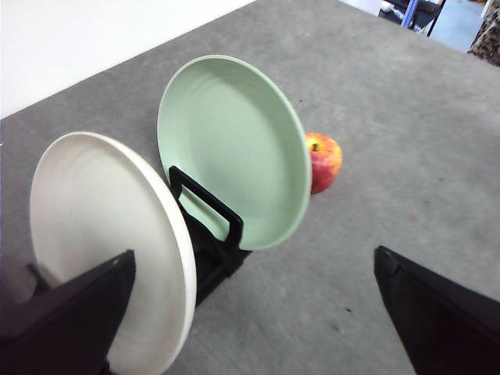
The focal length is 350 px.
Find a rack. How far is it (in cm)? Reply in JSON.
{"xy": [208, 234], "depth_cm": 39.7}
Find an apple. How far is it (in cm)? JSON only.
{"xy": [324, 159], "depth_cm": 43.6}
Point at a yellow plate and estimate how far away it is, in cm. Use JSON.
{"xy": [102, 226], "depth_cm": 32.0}
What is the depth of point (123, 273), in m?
0.118
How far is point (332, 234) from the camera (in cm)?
43.8
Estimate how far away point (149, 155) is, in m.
0.499
